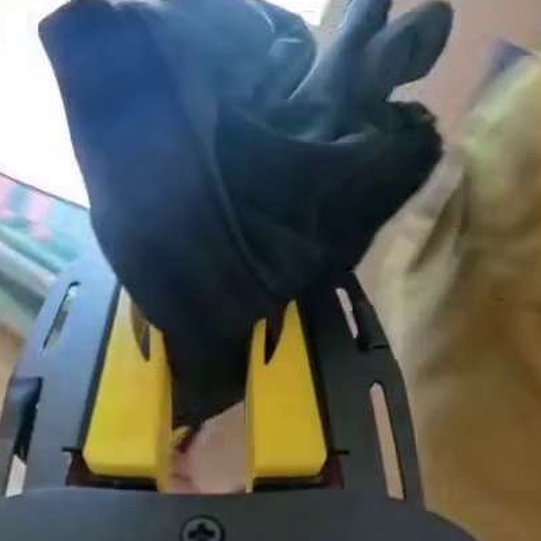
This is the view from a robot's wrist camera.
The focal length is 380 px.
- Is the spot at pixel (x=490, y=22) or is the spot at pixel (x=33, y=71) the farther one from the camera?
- the spot at pixel (x=33, y=71)
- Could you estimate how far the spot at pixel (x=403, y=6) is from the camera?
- roughly 81.5 cm
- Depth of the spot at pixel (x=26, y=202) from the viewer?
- roughly 88.6 cm
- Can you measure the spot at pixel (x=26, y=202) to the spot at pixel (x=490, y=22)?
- roughly 136.6 cm
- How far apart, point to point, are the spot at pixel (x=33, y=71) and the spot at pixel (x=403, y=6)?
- roughly 125.8 cm
